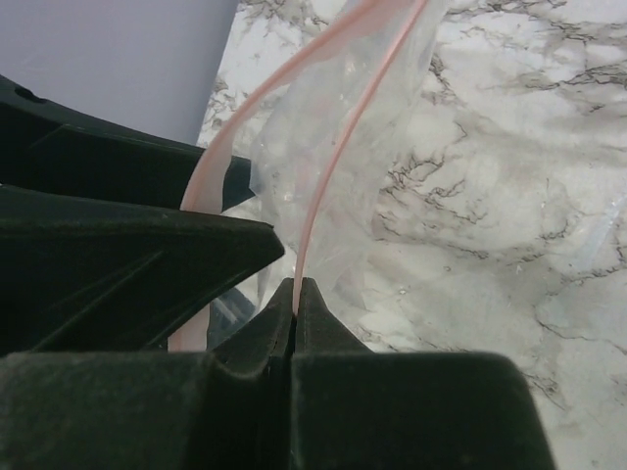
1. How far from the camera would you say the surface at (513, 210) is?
270 millimeters.
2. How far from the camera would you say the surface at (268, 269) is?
437 millimeters.
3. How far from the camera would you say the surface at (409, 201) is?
328 millimeters.
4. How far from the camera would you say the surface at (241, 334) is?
91 millimeters.
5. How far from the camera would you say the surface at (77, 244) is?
94 millimeters.
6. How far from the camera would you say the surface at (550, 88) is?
260 millimeters.
